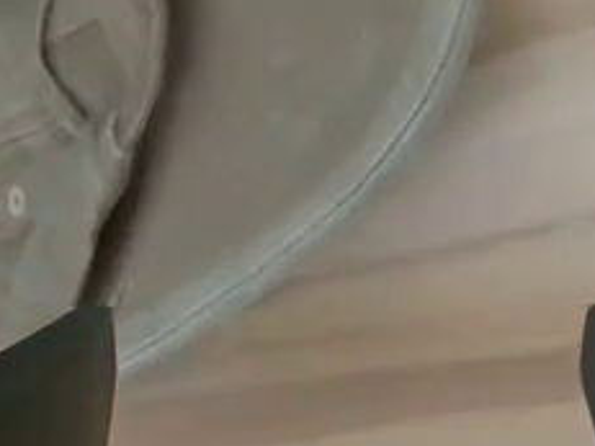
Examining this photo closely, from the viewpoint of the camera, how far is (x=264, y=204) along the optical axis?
0.568 feet

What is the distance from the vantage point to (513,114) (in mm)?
170

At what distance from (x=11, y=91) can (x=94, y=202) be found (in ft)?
0.194

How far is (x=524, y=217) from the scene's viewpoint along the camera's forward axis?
17.7 centimetres

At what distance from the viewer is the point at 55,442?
0.083 m

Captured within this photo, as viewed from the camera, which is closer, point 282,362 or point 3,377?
point 3,377

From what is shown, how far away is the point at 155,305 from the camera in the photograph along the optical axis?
18.3 centimetres

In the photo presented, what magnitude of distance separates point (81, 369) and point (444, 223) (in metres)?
0.113

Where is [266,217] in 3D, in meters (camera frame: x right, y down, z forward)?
(-0.007, -0.001, 0.172)

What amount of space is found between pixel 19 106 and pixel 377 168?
11.9 cm

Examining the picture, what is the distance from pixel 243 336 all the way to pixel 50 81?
0.086 m

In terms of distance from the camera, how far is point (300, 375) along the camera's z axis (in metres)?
0.224

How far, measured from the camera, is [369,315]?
0.206 meters

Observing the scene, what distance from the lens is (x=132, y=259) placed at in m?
0.190

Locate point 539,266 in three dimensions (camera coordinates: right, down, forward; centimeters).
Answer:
(5.1, 0.9, 17.9)

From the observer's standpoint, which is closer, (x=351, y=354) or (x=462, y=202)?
(x=462, y=202)

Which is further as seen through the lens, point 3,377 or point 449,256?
point 449,256

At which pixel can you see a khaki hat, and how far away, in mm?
(106, 16), 202 mm
